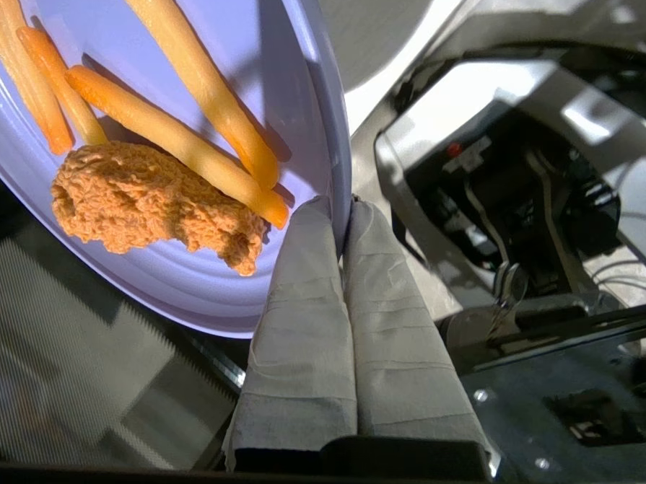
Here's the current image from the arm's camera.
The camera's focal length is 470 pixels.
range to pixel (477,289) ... 114 centimetres
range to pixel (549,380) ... 39 centimetres
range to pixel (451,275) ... 111 centimetres
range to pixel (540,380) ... 39 centimetres
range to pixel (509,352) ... 41 centimetres
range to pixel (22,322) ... 39 centimetres
